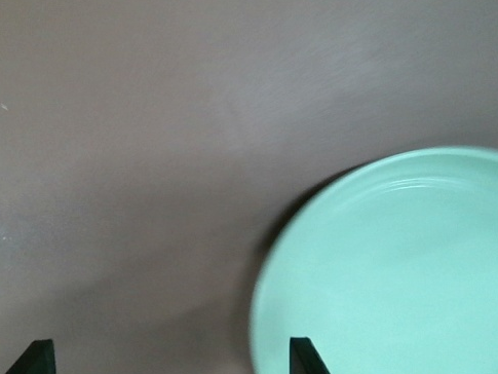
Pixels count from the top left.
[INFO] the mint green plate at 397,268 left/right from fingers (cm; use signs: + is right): 13
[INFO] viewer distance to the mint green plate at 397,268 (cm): 24
